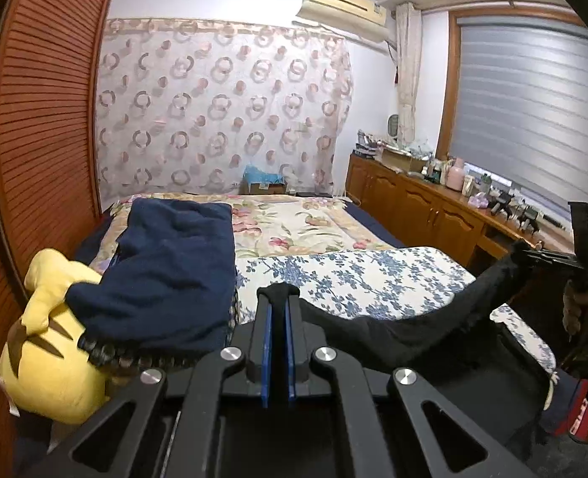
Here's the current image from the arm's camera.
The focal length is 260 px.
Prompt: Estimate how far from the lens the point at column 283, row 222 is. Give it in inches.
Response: It's 50.9 in away.

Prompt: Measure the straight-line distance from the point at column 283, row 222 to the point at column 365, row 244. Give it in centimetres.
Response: Estimated: 42.0 cm.

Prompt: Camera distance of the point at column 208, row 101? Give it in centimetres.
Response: I'd estimate 174.3 cm.

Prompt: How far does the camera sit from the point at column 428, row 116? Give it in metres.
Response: Looks like 1.886 m.

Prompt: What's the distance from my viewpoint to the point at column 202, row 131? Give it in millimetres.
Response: Approximately 1835 mm.

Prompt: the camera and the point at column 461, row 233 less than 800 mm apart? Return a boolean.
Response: False

